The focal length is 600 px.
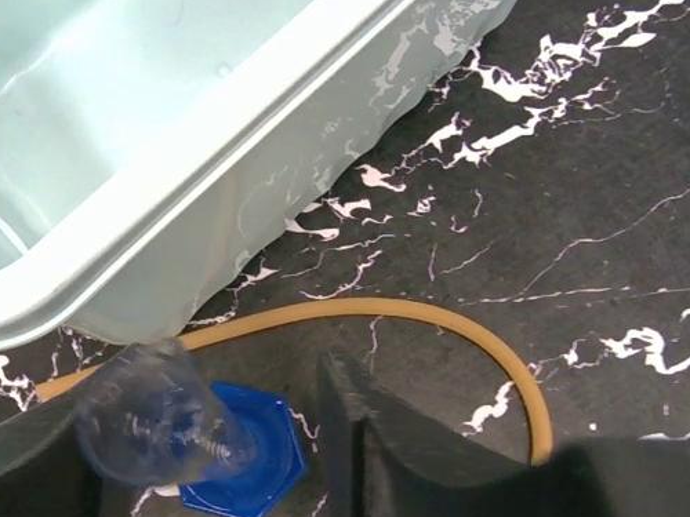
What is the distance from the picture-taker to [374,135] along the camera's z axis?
0.27m

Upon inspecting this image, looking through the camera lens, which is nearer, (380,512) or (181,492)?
(380,512)

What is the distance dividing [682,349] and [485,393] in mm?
81

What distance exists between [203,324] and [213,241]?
0.08m

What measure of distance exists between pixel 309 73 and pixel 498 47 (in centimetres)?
20.3

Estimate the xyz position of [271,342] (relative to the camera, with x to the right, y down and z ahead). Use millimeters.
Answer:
(-32, 36, 254)

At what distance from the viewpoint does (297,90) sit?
0.13m

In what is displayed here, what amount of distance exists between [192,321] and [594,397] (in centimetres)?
16.7

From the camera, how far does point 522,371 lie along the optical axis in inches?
9.81

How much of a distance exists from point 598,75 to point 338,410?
0.836ft

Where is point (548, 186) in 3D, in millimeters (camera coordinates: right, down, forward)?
(89, -31, 282)

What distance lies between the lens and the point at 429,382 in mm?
251

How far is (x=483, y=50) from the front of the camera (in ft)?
1.01

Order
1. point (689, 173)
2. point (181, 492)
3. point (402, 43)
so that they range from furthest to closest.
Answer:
point (689, 173), point (181, 492), point (402, 43)

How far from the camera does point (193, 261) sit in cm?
18.2

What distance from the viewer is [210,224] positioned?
16.6cm

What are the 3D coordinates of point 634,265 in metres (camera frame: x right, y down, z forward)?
(0.120, 0.003, 0.271)

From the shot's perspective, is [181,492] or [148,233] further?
[181,492]

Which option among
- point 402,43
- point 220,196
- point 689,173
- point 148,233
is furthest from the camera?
point 689,173

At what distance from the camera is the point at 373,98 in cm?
21.2

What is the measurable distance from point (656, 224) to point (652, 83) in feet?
0.23

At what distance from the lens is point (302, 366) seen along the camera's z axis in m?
0.25

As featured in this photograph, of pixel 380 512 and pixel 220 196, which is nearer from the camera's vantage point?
pixel 380 512
